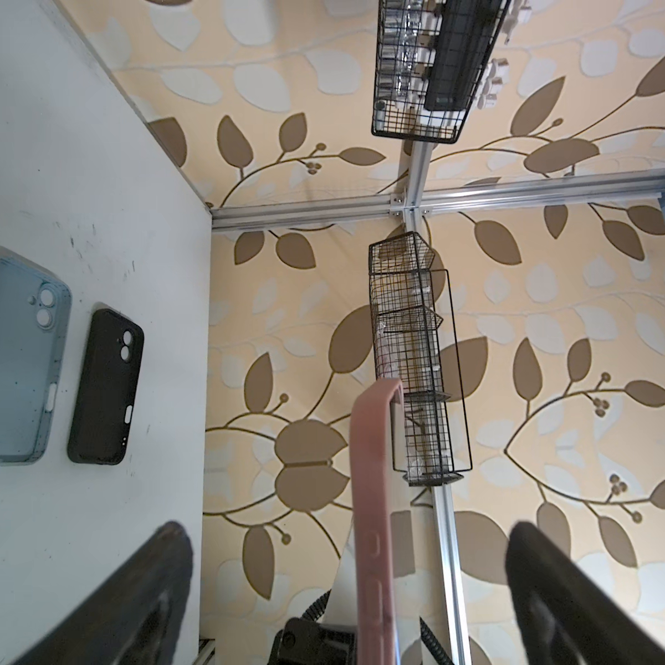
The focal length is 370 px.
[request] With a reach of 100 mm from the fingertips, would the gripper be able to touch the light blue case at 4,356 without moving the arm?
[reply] no
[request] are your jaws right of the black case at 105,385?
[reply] yes
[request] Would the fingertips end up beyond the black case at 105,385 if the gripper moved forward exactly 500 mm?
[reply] yes
